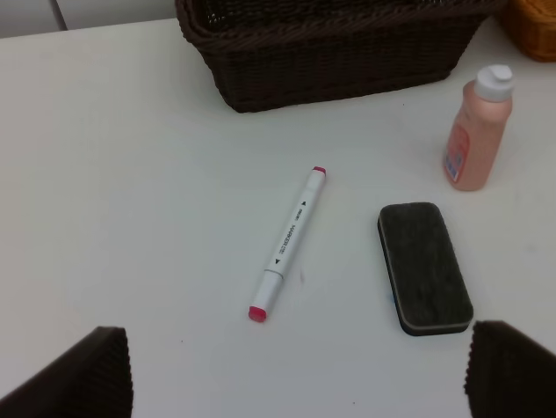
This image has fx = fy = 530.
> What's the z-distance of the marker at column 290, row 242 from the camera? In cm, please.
About 45.0 cm
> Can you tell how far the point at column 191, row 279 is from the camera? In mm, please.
About 443 mm
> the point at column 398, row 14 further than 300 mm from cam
Yes
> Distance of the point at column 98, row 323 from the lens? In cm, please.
About 42.2 cm
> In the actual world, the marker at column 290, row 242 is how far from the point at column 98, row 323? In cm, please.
About 16.5 cm
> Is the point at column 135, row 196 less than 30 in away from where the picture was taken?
Yes
